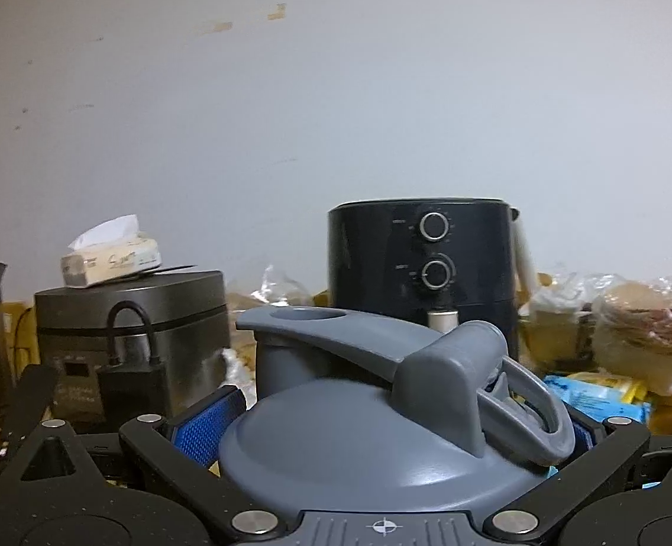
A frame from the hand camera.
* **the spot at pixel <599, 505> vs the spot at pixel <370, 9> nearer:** The spot at pixel <599, 505>.
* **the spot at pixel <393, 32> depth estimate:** 937 millimetres.
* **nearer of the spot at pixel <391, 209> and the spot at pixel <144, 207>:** The spot at pixel <391, 209>.
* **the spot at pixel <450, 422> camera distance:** 83 millimetres.
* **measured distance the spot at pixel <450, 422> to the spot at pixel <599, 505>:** 35 millimetres.
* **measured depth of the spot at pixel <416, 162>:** 952 millimetres.
